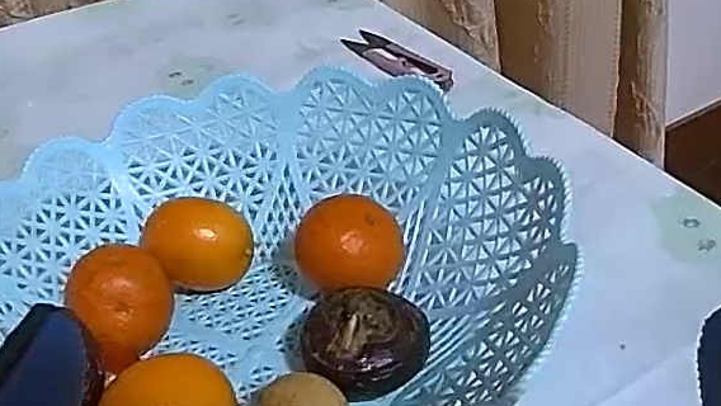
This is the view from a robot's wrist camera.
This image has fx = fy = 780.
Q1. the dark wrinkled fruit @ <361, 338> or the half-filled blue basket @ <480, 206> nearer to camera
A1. Of the two, the dark wrinkled fruit @ <361, 338> and the half-filled blue basket @ <480, 206>, the one nearest the camera is the dark wrinkled fruit.

